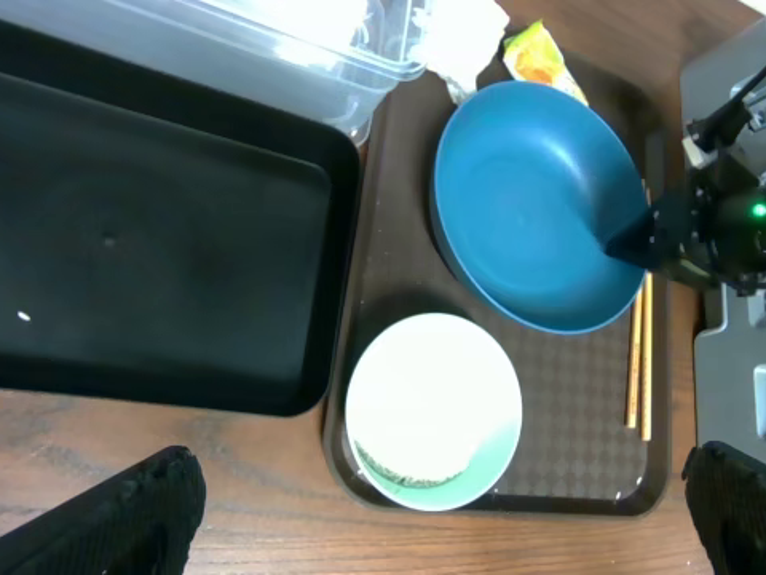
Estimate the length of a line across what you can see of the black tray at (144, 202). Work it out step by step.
Actual size ≈ 18.9 cm
Edges: (113, 397), (145, 71)
Apparent size = √((145 - 113)² + (397 - 71)²) = 328 px
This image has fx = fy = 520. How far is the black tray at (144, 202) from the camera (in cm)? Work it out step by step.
Depth = focal length · actual size / apparent size = 520 · 18.9 / 328 = 30.0 cm
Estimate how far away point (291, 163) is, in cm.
36.1
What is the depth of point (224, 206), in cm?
33.5
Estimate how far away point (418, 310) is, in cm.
37.9
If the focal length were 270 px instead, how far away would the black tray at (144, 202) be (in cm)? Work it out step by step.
Depth = focal length · actual size / apparent size = 270 · 18.9 / 328 = 15.6 cm
